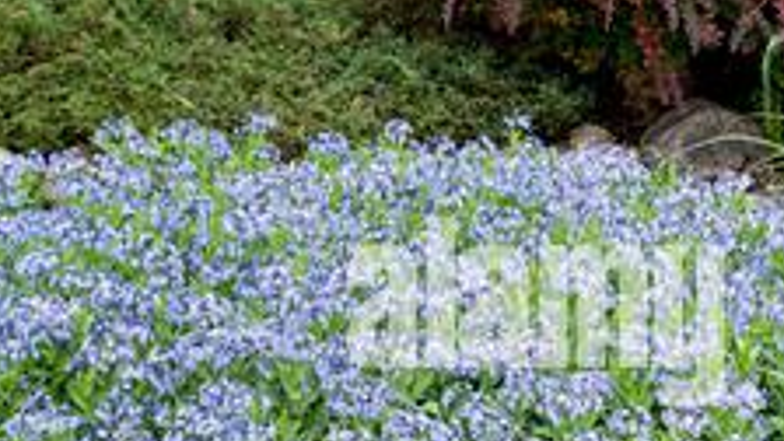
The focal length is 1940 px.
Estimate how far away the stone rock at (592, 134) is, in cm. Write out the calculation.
Edge pixels: (567, 141), (615, 136)
Real size ≈ 15.7 cm
Size in pixels = √((615 - 567)² + (141 - 136)²) = 48 px
Distance from the camera = focal length × real size / size in pixels = 1940 × 15.7 / 48 = 634.5 cm
